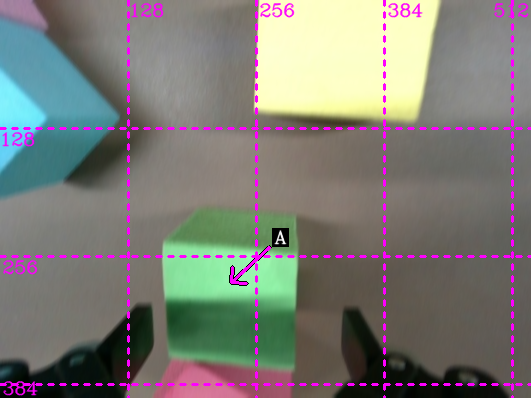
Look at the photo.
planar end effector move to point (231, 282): 0 inches left, 1 inch up.
